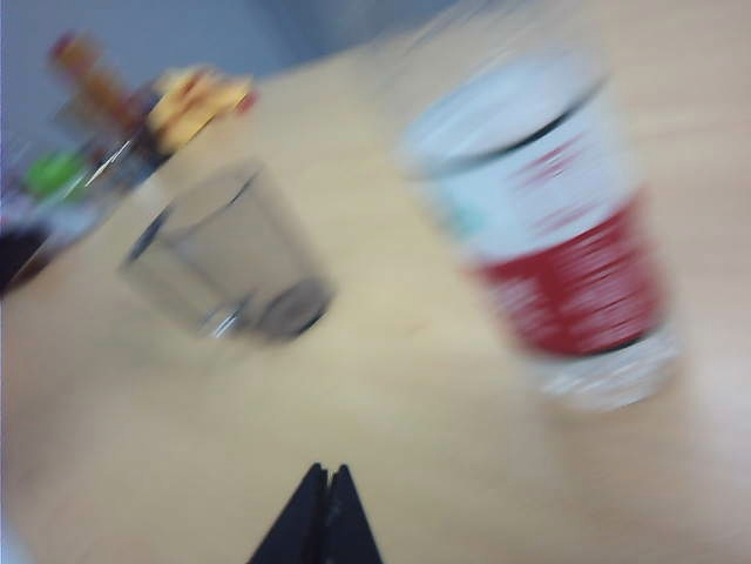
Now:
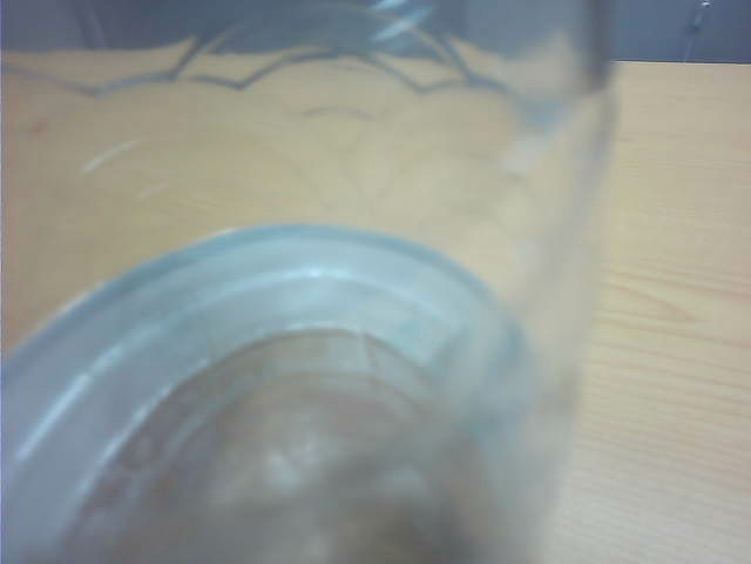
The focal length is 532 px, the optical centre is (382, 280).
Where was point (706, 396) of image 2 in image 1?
out of view
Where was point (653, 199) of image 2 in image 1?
out of view
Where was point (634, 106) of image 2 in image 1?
out of view
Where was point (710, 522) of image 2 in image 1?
out of view
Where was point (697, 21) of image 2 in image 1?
out of view
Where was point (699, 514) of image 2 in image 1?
out of view
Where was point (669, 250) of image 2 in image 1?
out of view
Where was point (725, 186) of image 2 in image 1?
out of view
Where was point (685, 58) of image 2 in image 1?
out of view
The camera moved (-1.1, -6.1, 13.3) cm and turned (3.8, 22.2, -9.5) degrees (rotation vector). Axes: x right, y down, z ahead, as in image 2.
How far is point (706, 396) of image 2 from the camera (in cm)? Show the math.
Match in image 1: out of view, so can't triangulate
Depth by eye ≈ 20.1 cm
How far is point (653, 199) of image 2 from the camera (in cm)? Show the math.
Match in image 1: out of view, so can't triangulate
Depth by eye ≈ 31.4 cm
